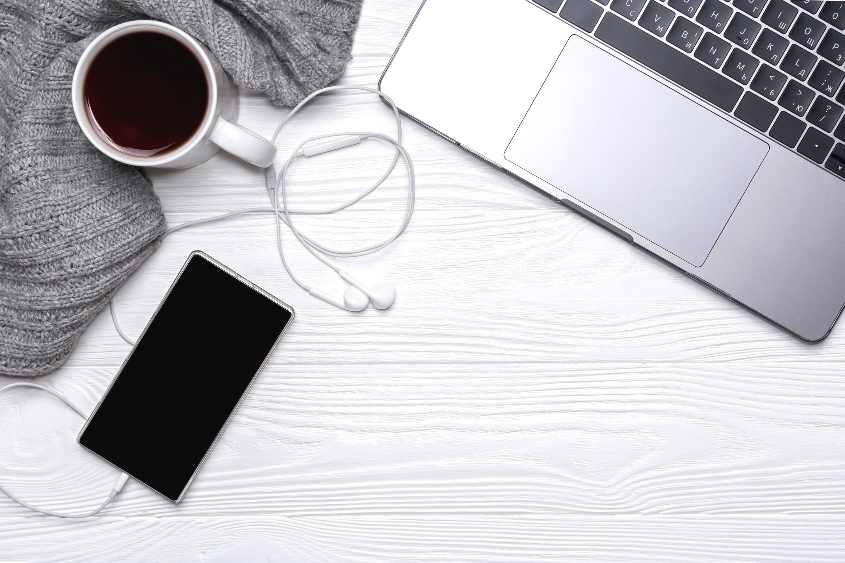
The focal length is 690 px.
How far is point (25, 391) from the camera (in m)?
0.45
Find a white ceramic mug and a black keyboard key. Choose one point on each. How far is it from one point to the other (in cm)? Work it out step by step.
White ceramic mug: at (211, 121), depth ≈ 37.6 cm
Black keyboard key: at (668, 62), depth ≈ 41.2 cm
Offset in the image plane ≈ 26.4 cm
Depth offset = 41.2 − 37.6 = 3.6 cm
Straight-line distance = √(offset in the image plane² + depth offset²) = √(26.4² + 3.6²) = 26.6 cm
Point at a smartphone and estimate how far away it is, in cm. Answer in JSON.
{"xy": [185, 375], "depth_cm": 43.6}
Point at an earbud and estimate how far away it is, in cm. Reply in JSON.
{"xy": [375, 293], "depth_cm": 44.3}
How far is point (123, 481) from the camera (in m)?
0.44
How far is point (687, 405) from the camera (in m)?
0.46
